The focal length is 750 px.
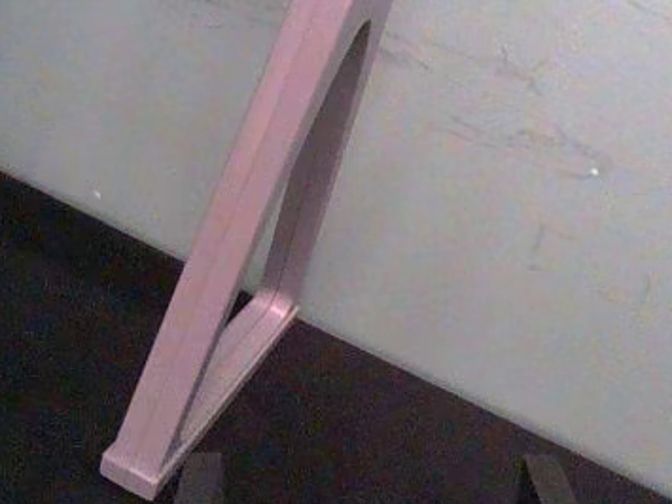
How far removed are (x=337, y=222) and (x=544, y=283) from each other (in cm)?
11.9

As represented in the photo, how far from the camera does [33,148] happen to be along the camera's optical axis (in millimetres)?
468

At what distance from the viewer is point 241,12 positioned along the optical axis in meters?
0.404

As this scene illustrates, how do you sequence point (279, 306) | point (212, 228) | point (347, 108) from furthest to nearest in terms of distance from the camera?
1. point (279, 306)
2. point (347, 108)
3. point (212, 228)

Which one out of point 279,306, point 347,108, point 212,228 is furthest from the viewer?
point 279,306

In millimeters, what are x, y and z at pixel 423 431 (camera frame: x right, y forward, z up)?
(46, 397, -95)

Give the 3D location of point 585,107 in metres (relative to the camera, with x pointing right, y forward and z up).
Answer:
(0.126, 0.372, 0.073)

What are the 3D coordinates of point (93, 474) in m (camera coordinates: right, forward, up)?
(-0.097, 0.298, -0.089)

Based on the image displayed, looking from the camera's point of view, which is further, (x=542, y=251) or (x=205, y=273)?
(x=542, y=251)

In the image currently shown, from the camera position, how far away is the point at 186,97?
430 mm

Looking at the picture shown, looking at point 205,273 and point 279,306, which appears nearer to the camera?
point 205,273

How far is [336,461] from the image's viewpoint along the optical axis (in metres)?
0.353

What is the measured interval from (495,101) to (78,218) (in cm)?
25.9

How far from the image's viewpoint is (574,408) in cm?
42.7

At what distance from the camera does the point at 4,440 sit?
0.973 feet

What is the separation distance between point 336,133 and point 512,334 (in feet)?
0.520

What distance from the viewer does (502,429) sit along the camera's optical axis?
1.391 feet

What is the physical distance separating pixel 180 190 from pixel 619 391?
0.280m

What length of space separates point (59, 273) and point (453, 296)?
21.8 cm

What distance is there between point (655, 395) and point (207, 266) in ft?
0.893

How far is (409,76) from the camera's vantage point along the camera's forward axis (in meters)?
0.390

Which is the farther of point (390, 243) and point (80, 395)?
point (390, 243)

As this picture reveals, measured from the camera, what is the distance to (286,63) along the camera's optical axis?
25.8 cm
